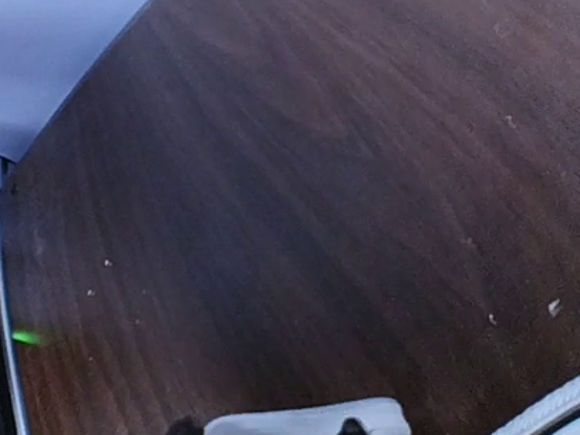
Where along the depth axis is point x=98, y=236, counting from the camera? Somewhere near 28.7 cm.
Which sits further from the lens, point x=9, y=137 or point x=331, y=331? Point x=9, y=137 is the more distant one.
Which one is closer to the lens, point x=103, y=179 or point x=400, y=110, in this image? Point x=400, y=110 is in front.
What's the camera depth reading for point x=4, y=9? It's about 35.1 cm away.
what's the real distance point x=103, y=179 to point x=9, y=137 Approximately 22.4 cm.
